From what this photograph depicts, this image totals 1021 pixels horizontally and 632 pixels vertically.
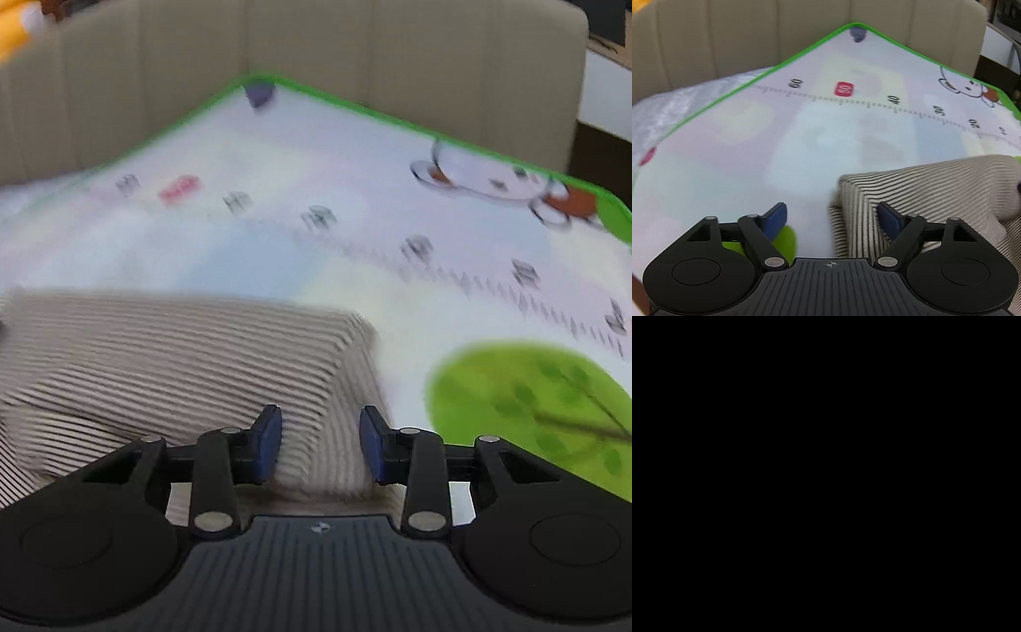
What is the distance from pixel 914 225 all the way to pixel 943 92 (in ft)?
1.47

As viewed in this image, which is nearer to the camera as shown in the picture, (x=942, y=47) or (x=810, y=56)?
(x=810, y=56)

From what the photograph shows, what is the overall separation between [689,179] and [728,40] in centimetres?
40.0

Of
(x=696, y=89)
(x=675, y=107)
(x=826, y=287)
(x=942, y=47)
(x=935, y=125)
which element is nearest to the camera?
(x=826, y=287)

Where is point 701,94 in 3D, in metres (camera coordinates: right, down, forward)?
(-0.307, -0.155, 0.383)

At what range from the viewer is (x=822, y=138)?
0.896 feet

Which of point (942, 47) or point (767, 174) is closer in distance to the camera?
point (767, 174)

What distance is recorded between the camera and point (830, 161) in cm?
24.4

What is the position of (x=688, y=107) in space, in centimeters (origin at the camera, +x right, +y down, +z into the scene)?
(-31.8, -11.8, 34.9)

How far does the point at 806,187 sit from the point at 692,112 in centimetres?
31.6

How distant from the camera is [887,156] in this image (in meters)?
0.25

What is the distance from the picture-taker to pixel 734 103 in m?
0.32

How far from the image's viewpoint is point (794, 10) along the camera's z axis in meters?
0.38

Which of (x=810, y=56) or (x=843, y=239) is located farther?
(x=810, y=56)

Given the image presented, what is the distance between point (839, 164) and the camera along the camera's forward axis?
0.24 meters

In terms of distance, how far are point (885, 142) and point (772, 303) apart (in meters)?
0.26

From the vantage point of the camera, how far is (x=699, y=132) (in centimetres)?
26.7

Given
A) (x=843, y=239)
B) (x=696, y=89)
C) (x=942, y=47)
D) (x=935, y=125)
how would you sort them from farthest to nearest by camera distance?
(x=942, y=47) → (x=696, y=89) → (x=935, y=125) → (x=843, y=239)

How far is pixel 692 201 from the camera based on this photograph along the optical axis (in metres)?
0.19

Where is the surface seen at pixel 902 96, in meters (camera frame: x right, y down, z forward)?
(0.158, -0.129, 0.364)

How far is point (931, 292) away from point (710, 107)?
0.39 m

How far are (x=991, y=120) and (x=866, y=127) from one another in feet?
1.18

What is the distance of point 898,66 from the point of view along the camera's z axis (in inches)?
17.39
